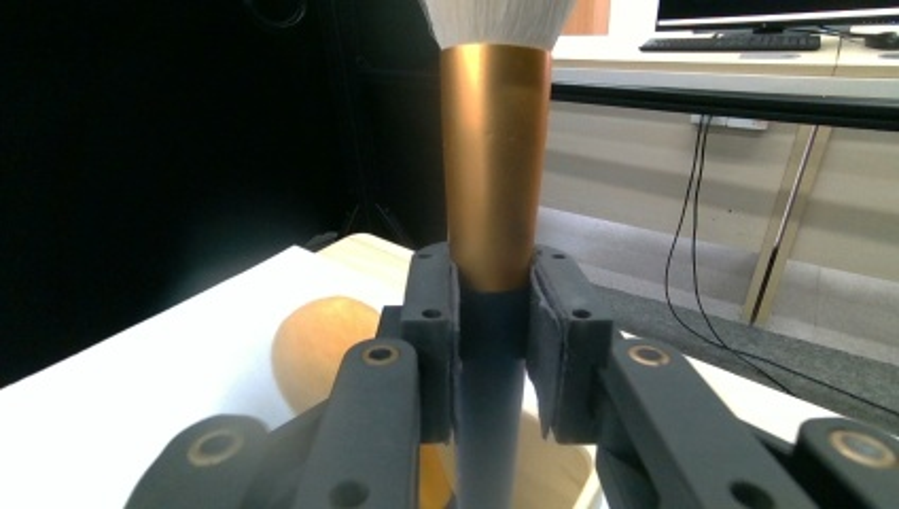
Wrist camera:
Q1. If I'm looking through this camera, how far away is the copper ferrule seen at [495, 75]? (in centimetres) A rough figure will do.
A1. It's roughly 8 centimetres from the lens.

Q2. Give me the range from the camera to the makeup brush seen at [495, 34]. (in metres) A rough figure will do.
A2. It's about 0.08 metres away.

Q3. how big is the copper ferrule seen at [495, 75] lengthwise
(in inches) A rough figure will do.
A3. I'd say 2 inches.

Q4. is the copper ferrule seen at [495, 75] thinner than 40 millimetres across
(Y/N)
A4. Y

